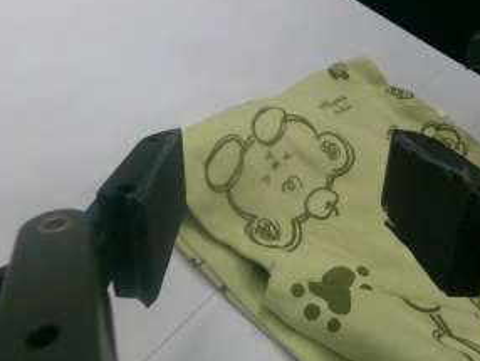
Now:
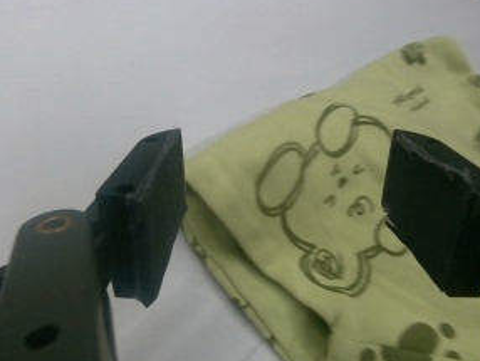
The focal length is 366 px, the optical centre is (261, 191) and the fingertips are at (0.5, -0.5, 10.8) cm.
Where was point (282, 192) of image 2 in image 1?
[226, 173]
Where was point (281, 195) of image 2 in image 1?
[225, 176]
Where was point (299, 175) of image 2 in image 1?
[239, 159]
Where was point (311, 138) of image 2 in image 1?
[248, 131]
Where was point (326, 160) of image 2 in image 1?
[261, 148]
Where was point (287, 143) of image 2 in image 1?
[229, 135]
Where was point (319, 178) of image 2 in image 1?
[256, 162]
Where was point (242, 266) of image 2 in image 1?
[197, 233]
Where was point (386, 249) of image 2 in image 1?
[314, 215]
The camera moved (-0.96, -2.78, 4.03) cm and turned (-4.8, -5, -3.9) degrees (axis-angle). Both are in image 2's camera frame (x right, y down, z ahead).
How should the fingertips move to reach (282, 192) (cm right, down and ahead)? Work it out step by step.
Same point in image 1: (226, 173)
Lens distortion: small
With the camera's turn undone = (226, 173) rotated by (4.8, 5, 3.9) degrees = (260, 141)
Parallax in y = 141 - 192 = -51 px
Pixels from centre = 141 - 191 = -50 px
Depth = (focal length × move down - pixels from centre × move ahead) / parallax = (366 × (-2.78) - (-50) × 4.03) / (-51) = (-1017.48 - (-201.5)) / (-51) = -815.98 / (-51) = 16.0 cm
Right of the camera = (x - centre x) × depth / focal length = (282 - 261) × 16.0 / 366 = 0.9 cm
Down from the camera = (y - centre y) × depth / focal length = (192 - 191) × 16.0 / 366 = 0.0 cm
Offset = (right, down, depth) - fingertips = (0.9, 0.0, 16.0) - (0.5, -0.5, 10.8) = (0.4, 0.5, 5.2) cm
If I closed now, would that point be between the fingertips? no
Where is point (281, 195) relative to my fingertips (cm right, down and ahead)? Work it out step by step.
Same point in image 1: (225, 176)
Lens distortion: small
With the camera's turn undone = (225, 176) rotated by (4.8, 5, 3.9) degrees = (259, 144)
Parallax in y = 144 - 195 = -51 px
Pixels from centre = 144 - 191 = -47 px
Depth = (focal length × move down - pixels from centre × move ahead) / parallax = (366 × (-2.78) - (-47) × 4.03) / (-51) = (-1017.48 - (-189.41)) / (-51) = -828.07 / (-51) = 16.2 cm
Right of the camera = (x - centre x) × depth / focal length = (281 - 261) × 16.2 / 366 = 0.9 cm
Down from the camera = (y - centre y) × depth / focal length = (195 - 191) × 16.2 / 366 = 0.2 cm
Offset = (right, down, depth) - fingertips = (0.9, 0.2, 16.2) - (0.5, -0.5, 10.8) = (0.4, 0.7, 5.4) cm
If I closed now, would that point be between the fingertips? no
